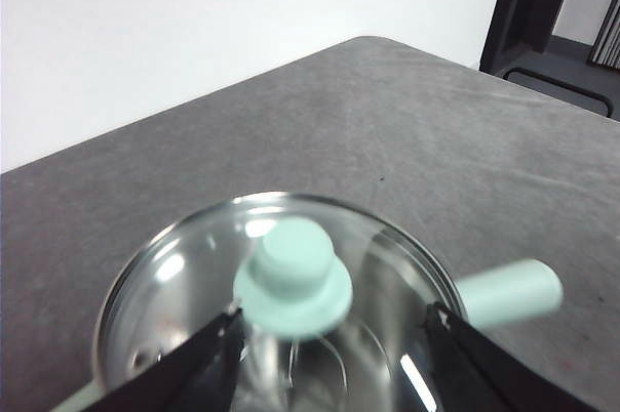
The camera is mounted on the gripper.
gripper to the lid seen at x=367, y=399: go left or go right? Right for the lid seen at x=367, y=399.
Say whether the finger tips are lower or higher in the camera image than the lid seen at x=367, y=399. The finger tips are higher in the camera image.
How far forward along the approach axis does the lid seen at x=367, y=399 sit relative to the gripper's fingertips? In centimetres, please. The lid seen at x=367, y=399 is 5.4 centimetres ahead.
